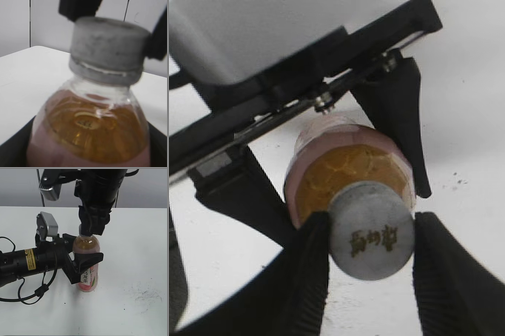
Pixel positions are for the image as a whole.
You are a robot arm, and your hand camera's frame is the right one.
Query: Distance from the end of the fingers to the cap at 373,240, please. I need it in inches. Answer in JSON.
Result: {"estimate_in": 0.3}
